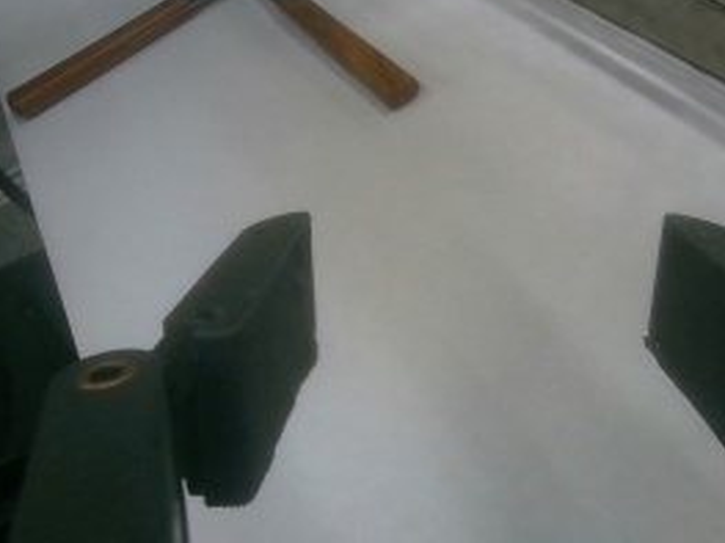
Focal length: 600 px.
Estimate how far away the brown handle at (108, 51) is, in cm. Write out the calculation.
Actual size ≈ 9.7 cm
Opposite edges: (14, 108), (189, 4)
Size in pixels = √((189 - 14)² + (108 - 4)²) = 204 px
Depth = focal length · actual size / size in pixels = 600 · 9.7 / 204 = 28.5 cm
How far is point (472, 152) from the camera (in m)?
0.226
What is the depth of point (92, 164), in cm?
25.6
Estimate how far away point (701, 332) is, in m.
0.087
